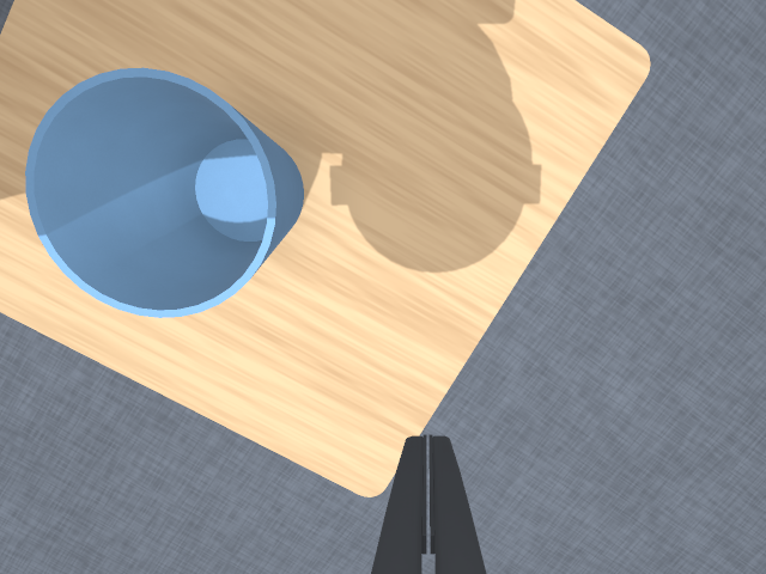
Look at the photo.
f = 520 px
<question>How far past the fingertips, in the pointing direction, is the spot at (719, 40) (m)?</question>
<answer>0.175 meters</answer>
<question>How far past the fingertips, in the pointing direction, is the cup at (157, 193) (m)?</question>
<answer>0.131 meters</answer>
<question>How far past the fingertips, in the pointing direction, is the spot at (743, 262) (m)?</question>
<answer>0.173 meters</answer>
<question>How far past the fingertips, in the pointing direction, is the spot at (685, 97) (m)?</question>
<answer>0.175 meters</answer>
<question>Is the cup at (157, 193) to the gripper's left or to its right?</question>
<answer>left</answer>
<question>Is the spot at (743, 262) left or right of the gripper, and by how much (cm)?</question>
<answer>18.9 centimeters to the right</answer>
